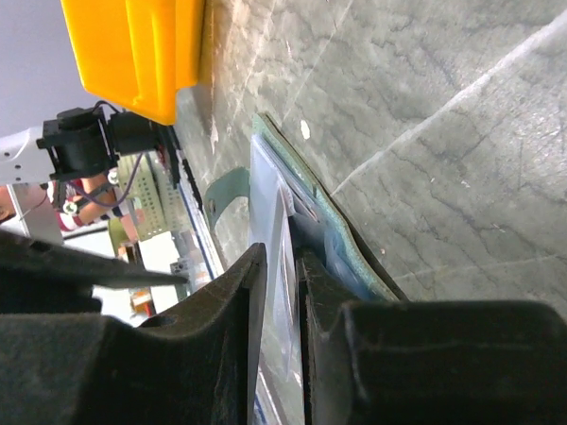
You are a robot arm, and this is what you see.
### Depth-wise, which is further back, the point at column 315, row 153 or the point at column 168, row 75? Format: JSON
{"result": "point at column 168, row 75"}

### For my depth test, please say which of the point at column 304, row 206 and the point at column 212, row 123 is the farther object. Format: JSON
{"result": "point at column 212, row 123"}

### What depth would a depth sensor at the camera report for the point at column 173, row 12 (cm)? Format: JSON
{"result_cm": 18.3}

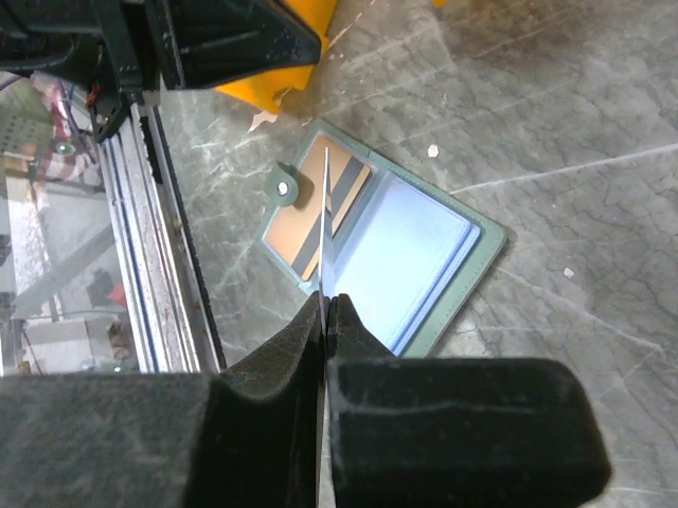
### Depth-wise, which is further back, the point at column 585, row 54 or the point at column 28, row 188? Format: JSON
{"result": "point at column 28, row 188"}

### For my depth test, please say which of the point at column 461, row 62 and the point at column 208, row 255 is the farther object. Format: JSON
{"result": "point at column 208, row 255"}

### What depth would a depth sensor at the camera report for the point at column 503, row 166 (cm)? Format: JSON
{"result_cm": 21.5}

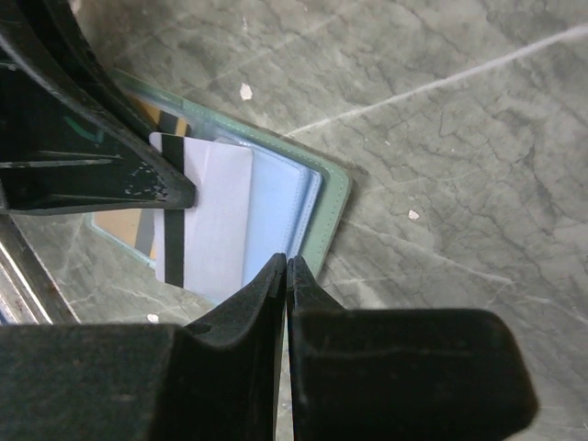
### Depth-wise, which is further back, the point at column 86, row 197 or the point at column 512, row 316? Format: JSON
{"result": "point at column 86, row 197"}

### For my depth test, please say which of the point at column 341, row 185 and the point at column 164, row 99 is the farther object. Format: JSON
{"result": "point at column 164, row 99"}

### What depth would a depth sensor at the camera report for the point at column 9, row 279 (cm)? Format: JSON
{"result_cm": 30.6}

